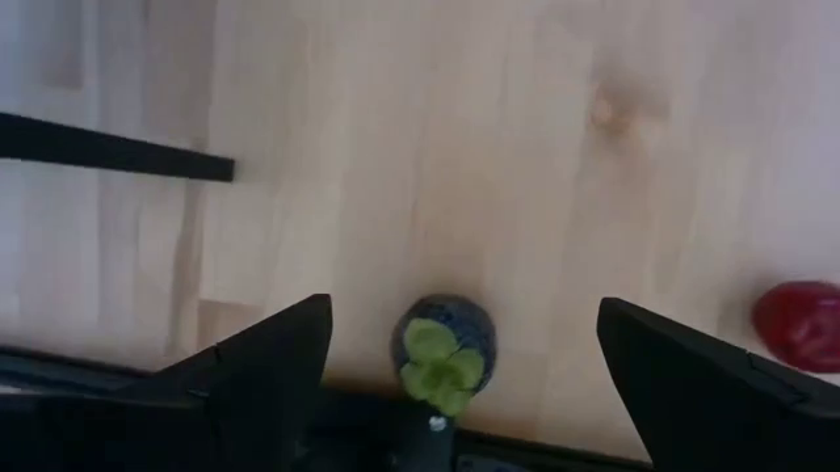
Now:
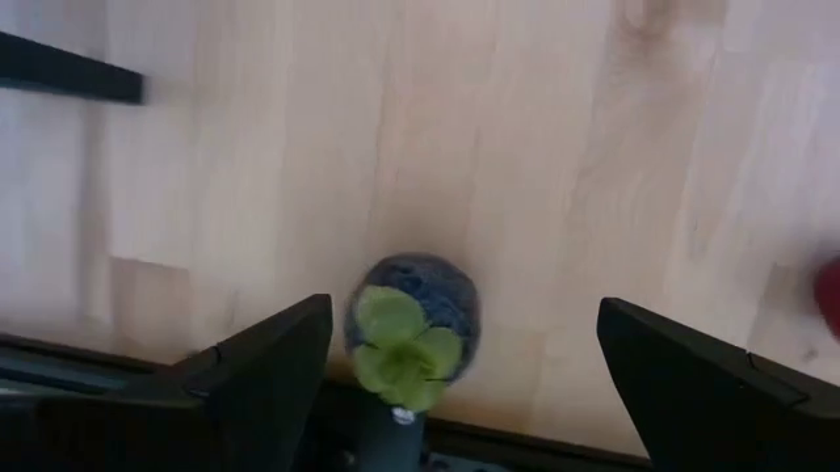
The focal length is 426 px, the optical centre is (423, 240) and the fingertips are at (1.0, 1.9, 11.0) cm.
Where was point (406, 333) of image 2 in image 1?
[442, 353]
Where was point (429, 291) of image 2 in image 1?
[459, 322]
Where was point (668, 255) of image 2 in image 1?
[641, 289]
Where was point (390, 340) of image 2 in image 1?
[430, 359]
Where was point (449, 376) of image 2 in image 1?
[474, 387]
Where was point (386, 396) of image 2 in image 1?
[428, 402]
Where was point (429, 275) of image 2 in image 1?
[458, 311]
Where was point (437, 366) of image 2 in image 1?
[466, 379]
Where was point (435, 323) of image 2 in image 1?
[463, 346]
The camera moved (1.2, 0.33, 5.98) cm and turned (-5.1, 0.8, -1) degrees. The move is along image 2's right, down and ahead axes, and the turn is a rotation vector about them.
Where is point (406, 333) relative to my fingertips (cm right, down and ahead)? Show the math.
Same point in image 1: (442, 353)
Lens distortion: small
Without the rotation = (442, 353) rotated by (5.1, -0.8, 1) degrees = (434, 313)
Disparity in x = 434 - 406 = 28 px
Pixels from centre = 434 - 423 = 11 px
Depth = (focal length * move right - pixels from centre * move ahead) / disparity = (426 * 1.2 - 11 * 5.98) / 28 = (511.2 - 65.78) / 28 = 445.42 / 28 = 15.9 cm
Right of the camera = (x - centre x) * depth / focal length = (406 - 423) * 15.9 / 426 = -0.6 cm
Down from the camera = (y - centre y) * depth / focal length = (333 - 240) * 15.9 / 426 = 3.5 cm
From the fingertips = (right, down, depth) - fingertips = (-0.6, 3.5, 15.9) - (1.0, 1.9, 11.0) = (-1.6, 1.6, 4.9) cm
Between the fingers? no
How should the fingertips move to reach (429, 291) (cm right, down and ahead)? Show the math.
Same point in image 1: (459, 322)
Lens distortion: small
Without the rotation = (459, 322) rotated by (5.1, -0.8, 1) degrees = (451, 284)
Disparity in x = 451 - 429 = 22 px
Pixels from centre = 451 - 423 = 28 px
Depth = (focal length * move right - pixels from centre * move ahead) / disparity = (426 * 1.2 - 28 * 5.98) / 22 = (511.2 - 167.44) / 22 = 343.76 / 22 = 15.6 cm
Right of the camera = (x - centre x) * depth / focal length = (429 - 423) * 15.6 / 426 = 0.2 cm
Down from the camera = (y - centre y) * depth / focal length = (291 - 240) * 15.6 / 426 = 1.9 cm
From the fingertips = (right, down, depth) - fingertips = (0.2, 1.9, 15.6) - (1.0, 1.9, 11.0) = (-0.8, 0.0, 4.6) cm
Between the fingers? no
